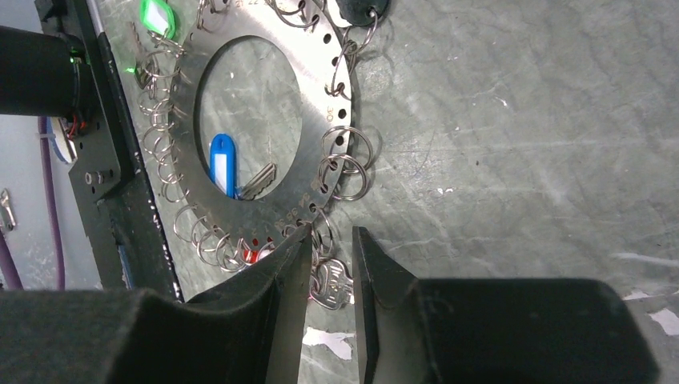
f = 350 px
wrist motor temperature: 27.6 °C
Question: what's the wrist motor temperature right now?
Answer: the wrist motor is at 27.6 °C.

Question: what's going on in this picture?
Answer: a dark gripper is over a scuffed grey surface, where a round metal plate with holes has lots of wire rings looped through its edge and some keys with coloured tags.

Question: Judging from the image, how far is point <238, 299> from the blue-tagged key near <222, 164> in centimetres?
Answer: 14.4 cm

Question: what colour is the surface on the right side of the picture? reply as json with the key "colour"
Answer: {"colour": "grey"}

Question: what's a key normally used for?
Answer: opening and closing locks

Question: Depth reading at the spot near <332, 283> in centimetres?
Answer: 16.8 cm

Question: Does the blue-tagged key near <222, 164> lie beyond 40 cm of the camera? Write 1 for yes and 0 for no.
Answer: 0

